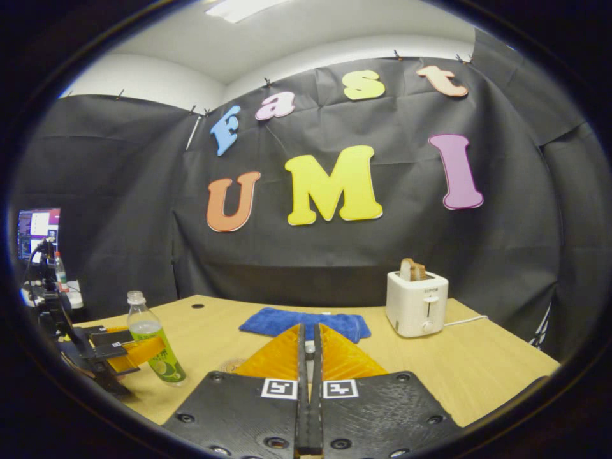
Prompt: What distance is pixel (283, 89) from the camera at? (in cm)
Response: 92.6 centimetres.

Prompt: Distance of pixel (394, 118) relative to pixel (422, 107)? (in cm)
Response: 14.4 centimetres.

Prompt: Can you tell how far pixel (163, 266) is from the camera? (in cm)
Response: 93.9 centimetres.

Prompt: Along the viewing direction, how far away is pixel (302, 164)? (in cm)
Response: 78.9 centimetres.

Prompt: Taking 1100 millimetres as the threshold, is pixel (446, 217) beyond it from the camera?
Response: Nope.

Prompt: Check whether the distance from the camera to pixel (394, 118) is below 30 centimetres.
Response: Nope.

